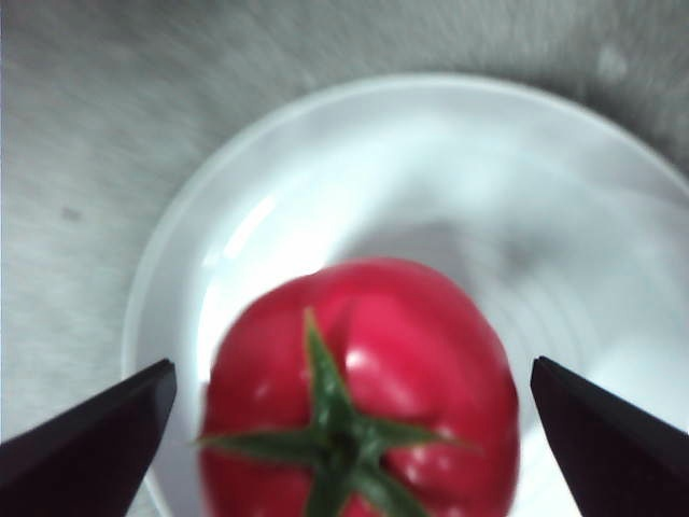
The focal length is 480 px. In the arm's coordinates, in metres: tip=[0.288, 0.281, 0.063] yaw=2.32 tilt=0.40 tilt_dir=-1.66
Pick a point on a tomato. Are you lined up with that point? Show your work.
Tomato: pixel (362, 395)
Where the gripper would land: (357, 373)
Gap right in the image ~ 0.008 m
Gap up in the image ~ 0.006 m (measured in the arm's xy plane; from this camera angle, the point appears below the landing spot)
Image right, in the arm's axes = (cos(yaw), sin(yaw)) = (cos(2.32), sin(2.32)) = (-0.681, 0.732)
Image up, in the arm's axes = (-sin(yaw), cos(yaw)) = (-0.732, -0.681)
Move = gap right * image right + gap up * image up = 0.008 * (-0.681, 0.732) + 0.006 * (-0.732, -0.681) = (-0.010, 0.002) m
Target = tip + move = (0.288, 0.281) + (-0.010, 0.002) = (0.278, 0.283) m
Length of the move = sqrt((-0.010)**2 + 0.002**2) = 0.010 m
Lined up (within 0.02 m)? 0.010 < 0.02, so yes
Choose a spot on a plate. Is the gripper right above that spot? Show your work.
Plate: pixel (491, 182)
Where the gripper would land: (357, 373)
Gap right in the image ~ 0.031 m
Gap up in the image ~ 0.051 m
Image right, in the arm's axes = (cos(yaw), sin(yaw)) = (cos(2.32), sin(2.32)) = (-0.681, 0.732)
Image up, in the arm's axes = (-sin(yaw), cos(yaw)) = (-0.732, -0.681)
Move = gap right * image right + gap up * image up = 0.031 * (-0.681, 0.732) + 0.051 * (-0.732, -0.681) = (-0.058, -0.012) m
Target = tip + move = (0.288, 0.281) + (-0.058, -0.012) = (0.230, 0.269) m
Length of the move = sqrt((-0.058)**2 + (-0.012)**2) = 0.059 m
Lined up (within 0.02 m)? 0.059 >= 0.02, so no
